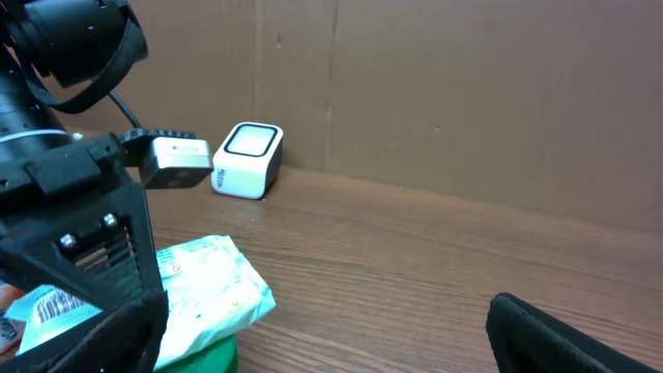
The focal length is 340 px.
Question: Can you tell how far the spot at pixel (254, 116) is from the camera? A rough figure will do.
Answer: 65 centimeters

Question: Which of these two is further from the camera: the spot at pixel (528, 276), the spot at pixel (190, 148)?
Answer: The spot at pixel (528, 276)

Question: Nearer to camera: the spot at pixel (169, 281), or the spot at pixel (358, 183)?
Answer: The spot at pixel (169, 281)

Question: Given the spot at pixel (286, 309) and the spot at pixel (337, 213), return the one farther from the camera.
Answer: The spot at pixel (337, 213)

Question: Tell me how far it is between the spot at pixel (337, 213) and the spot at pixel (286, 309). A rough figure will do.
Answer: 20 centimeters

